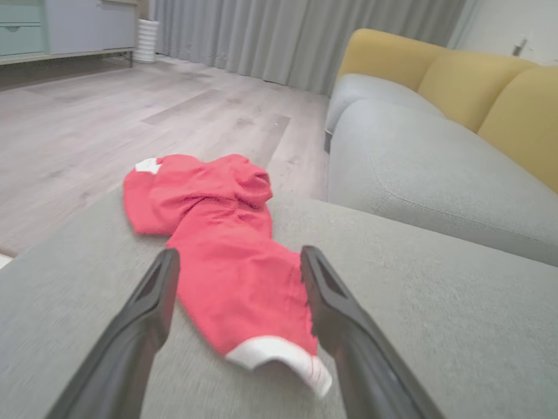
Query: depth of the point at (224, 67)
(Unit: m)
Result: 3.748m
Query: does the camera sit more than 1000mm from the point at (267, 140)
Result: Yes
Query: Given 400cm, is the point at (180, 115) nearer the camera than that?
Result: Yes
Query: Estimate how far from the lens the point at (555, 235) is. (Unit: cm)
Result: 66.4cm
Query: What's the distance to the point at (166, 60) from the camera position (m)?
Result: 3.518m
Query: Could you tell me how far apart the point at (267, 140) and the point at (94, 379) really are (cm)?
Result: 185.7cm
